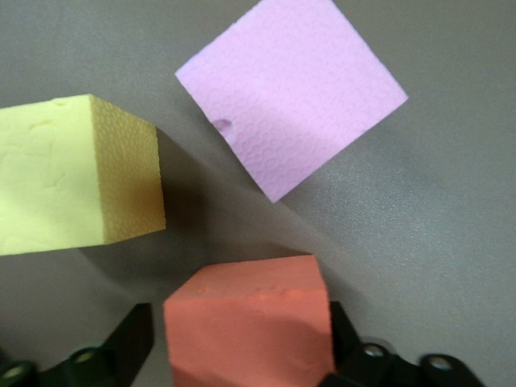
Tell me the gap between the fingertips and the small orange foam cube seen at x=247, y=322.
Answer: 0.052 meters
